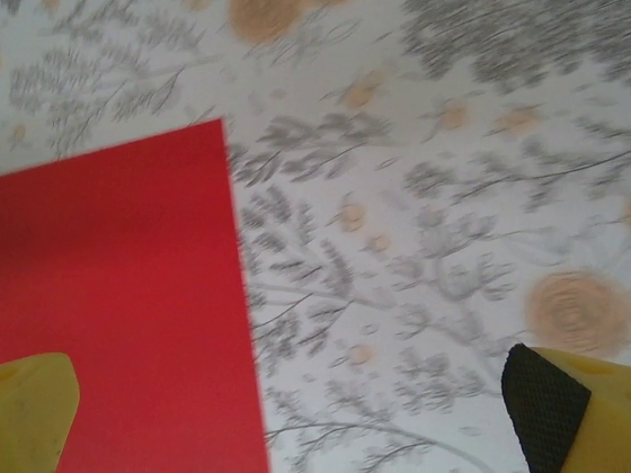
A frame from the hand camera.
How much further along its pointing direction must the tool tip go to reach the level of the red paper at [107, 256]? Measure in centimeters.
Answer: roughly 15.3 cm
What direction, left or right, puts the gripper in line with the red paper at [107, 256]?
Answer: left
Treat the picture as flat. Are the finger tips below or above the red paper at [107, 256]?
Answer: below
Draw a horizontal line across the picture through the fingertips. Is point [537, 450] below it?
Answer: yes
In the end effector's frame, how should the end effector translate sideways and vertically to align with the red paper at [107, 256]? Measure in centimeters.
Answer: left by 10.6 cm, down by 6.7 cm
